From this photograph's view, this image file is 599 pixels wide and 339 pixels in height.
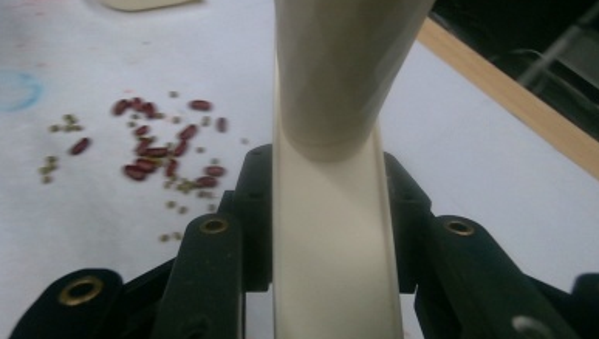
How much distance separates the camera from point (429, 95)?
1.135 feet

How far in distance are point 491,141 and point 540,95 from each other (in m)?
1.521

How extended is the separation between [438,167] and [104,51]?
1.004ft

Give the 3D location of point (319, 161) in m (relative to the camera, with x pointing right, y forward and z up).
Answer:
(0.005, 0.087, 0.002)

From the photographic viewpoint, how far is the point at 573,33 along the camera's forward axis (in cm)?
128.6

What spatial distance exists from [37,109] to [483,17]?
1810 millimetres

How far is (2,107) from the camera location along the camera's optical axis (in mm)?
233

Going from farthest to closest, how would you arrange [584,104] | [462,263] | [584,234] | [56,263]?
[584,104] > [584,234] > [56,263] > [462,263]

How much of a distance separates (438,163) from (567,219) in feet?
0.386

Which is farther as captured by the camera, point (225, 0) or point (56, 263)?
point (225, 0)

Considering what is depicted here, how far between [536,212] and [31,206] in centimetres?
37.5

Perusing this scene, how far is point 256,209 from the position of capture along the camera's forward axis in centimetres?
8.0

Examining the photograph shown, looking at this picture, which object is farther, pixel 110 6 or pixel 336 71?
pixel 110 6

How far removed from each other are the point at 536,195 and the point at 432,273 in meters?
0.291

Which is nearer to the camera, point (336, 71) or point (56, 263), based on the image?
point (336, 71)

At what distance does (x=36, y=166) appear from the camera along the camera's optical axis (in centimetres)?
21.5

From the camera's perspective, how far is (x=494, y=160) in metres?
0.314

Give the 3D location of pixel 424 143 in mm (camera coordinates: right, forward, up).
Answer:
(113, 306, 24)

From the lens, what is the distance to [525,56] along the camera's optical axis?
1456 millimetres

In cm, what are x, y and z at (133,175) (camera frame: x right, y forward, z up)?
(-11.2, 22.5, -0.4)

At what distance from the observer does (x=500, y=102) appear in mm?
392

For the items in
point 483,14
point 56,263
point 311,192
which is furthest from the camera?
point 483,14

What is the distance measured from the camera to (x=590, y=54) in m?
1.293
